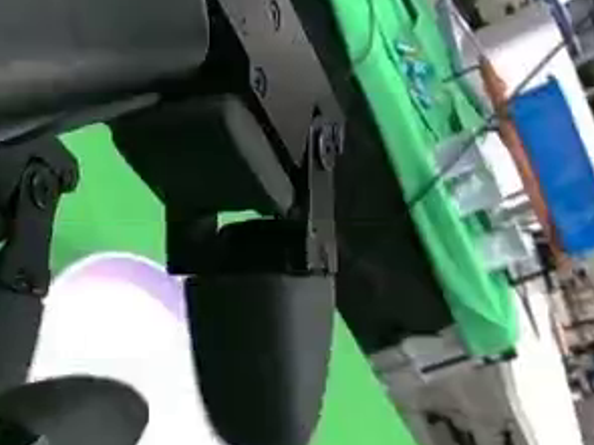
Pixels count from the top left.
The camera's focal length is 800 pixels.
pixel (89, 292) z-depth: 37 centimetres
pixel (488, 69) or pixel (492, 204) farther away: pixel (488, 69)
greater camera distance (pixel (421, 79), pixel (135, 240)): pixel (421, 79)
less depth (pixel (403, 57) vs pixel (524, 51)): pixel (403, 57)
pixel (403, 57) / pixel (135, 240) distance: 67 centimetres
